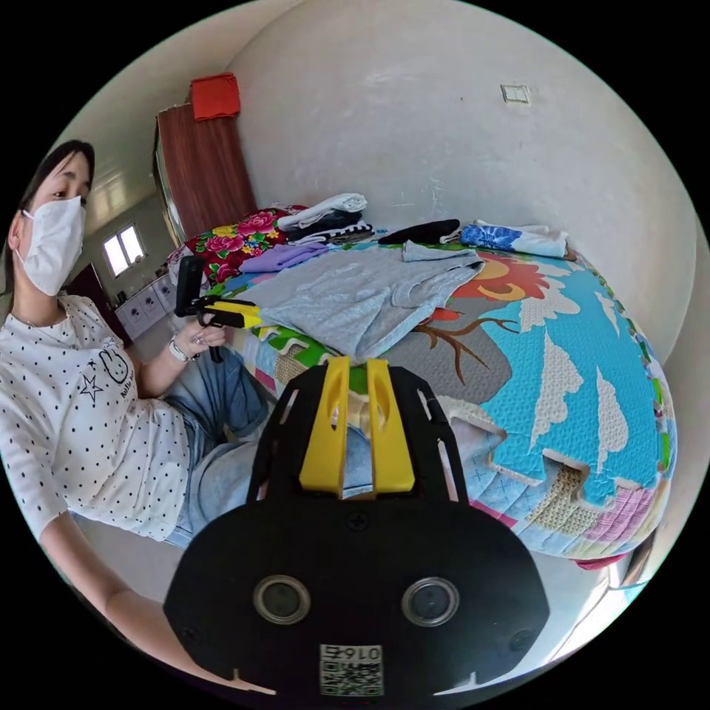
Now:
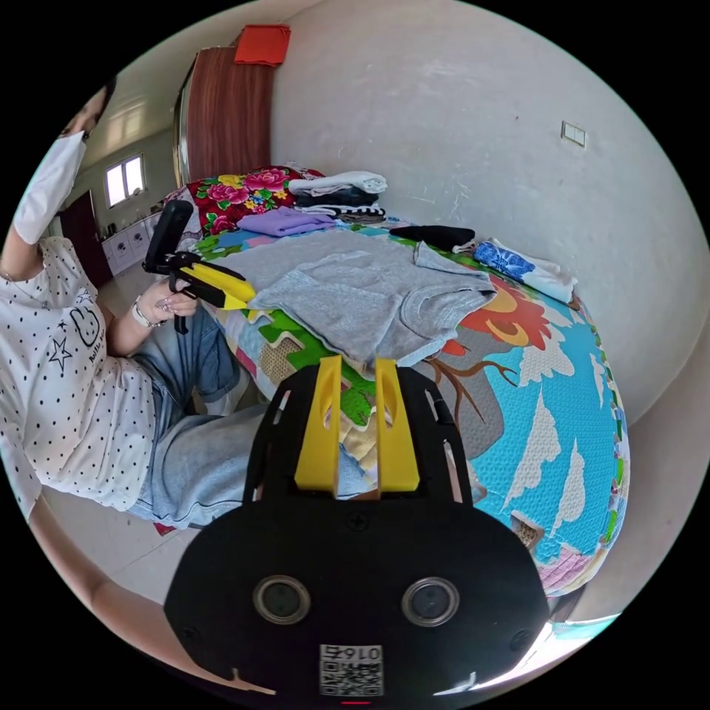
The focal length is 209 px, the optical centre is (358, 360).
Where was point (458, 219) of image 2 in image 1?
[441, 212]
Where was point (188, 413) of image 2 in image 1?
[221, 442]
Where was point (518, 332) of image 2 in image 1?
[513, 289]
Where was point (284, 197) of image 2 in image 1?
[276, 235]
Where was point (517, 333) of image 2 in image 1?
[512, 291]
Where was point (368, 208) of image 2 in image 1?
[355, 227]
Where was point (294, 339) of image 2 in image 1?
[300, 343]
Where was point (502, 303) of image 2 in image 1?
[493, 270]
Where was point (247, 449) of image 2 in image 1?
hidden
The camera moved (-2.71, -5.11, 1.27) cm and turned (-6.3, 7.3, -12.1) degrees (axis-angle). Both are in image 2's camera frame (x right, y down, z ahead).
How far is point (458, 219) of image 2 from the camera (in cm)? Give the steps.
Same point in image 1: (441, 212)
Lens distortion: too large to triangulate
Estimated depth ≈ 82.1 cm
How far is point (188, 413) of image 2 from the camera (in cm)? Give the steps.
Same point in image 1: (221, 442)
Lens distortion: too large to triangulate
Estimated depth ≈ 49.2 cm
